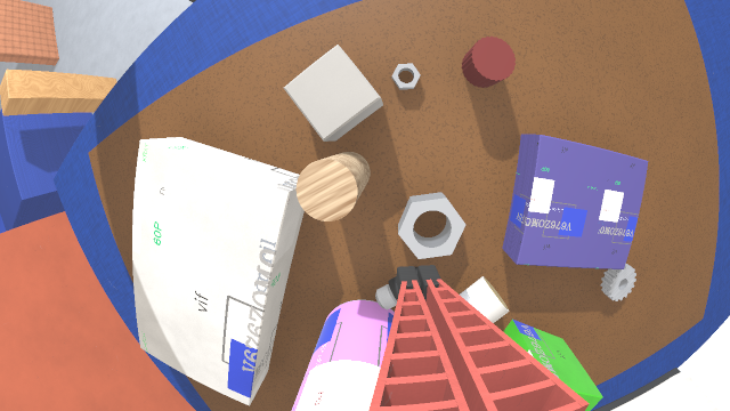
Input: Estimate the distance from the camera to the cap at (488, 62). (Unit: cm) No need to be exact.
Output: ~16 cm
Input: Please determine how far apart the cylinder at (332, 185) and the nut at (435, 242) are. (Unit: cm) No need to be exact.
Output: ~10 cm
Input: Report the point-to-point distance between the can at (346, 359) and the box at (573, 204). (Unit: cm) No need to be exact.
Output: ~17 cm
Input: Say whether the can at (346, 359) is located less than 30 cm from the camera that shot this. Reply YES or NO.
Output: YES
